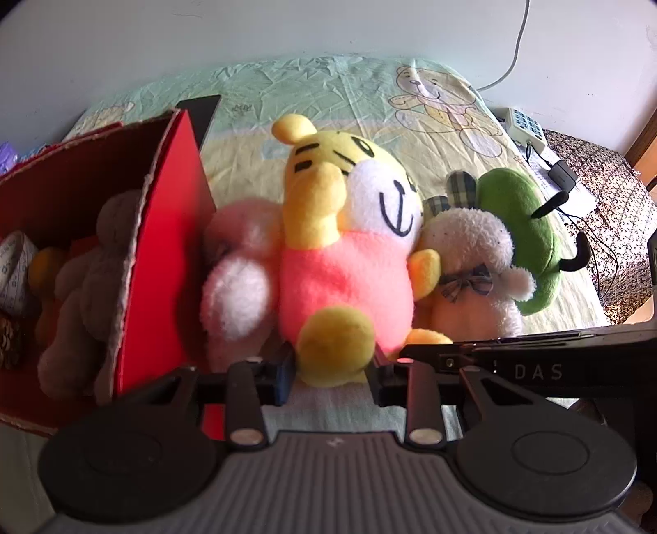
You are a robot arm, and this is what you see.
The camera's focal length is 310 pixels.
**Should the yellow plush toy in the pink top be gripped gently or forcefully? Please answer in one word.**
Gently

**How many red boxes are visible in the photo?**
There is one red box visible.

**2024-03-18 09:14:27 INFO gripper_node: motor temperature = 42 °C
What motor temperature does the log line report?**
The log line reports a motor temperature of 42 °C.

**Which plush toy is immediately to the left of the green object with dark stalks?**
The pale plush with a checked bow

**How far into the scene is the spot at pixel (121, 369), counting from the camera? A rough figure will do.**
83 mm, roughly.

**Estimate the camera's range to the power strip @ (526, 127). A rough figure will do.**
536 mm from the camera.

